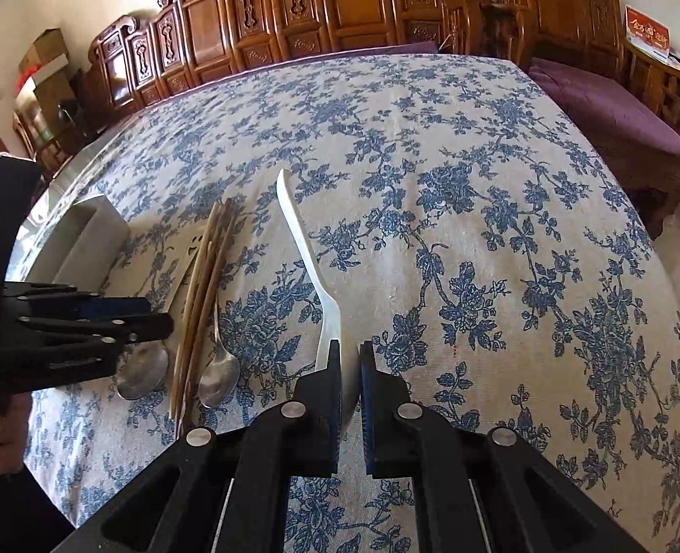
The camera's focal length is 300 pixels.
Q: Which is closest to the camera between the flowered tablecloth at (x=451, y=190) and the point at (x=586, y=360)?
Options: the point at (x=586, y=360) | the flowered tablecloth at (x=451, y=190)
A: the point at (x=586, y=360)
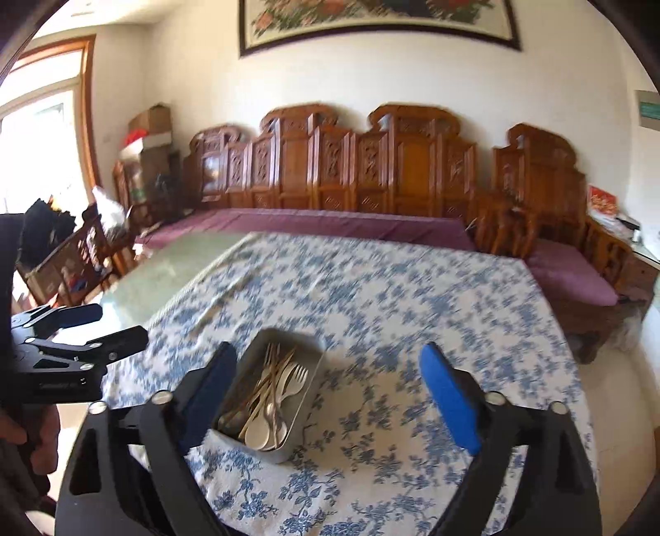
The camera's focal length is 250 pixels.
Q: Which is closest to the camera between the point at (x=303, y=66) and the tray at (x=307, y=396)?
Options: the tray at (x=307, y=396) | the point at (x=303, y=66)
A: the tray at (x=307, y=396)
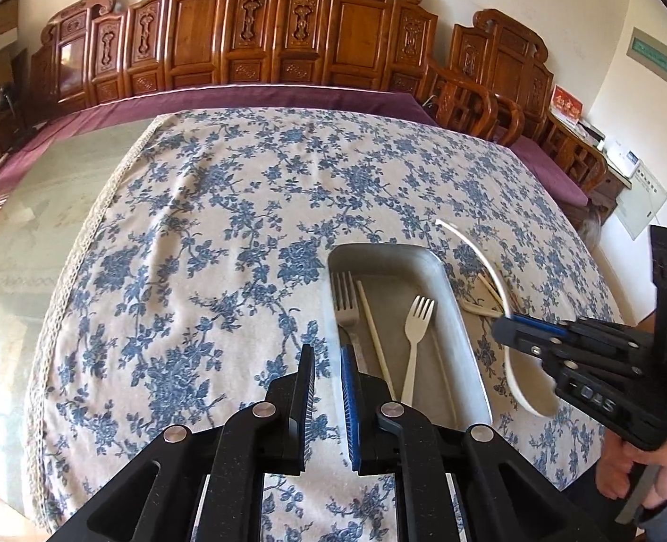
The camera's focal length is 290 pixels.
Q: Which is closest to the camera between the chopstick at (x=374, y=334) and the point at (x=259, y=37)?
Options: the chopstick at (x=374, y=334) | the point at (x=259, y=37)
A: the chopstick at (x=374, y=334)
